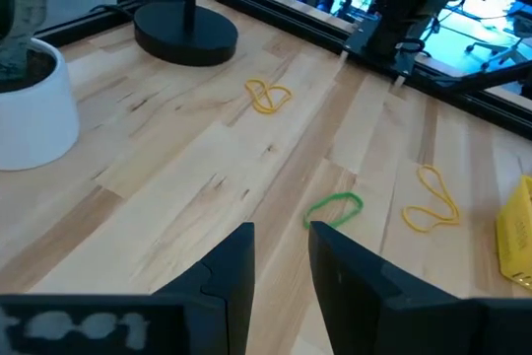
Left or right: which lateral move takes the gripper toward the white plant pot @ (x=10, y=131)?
Left

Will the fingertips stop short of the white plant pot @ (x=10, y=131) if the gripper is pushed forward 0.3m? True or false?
False

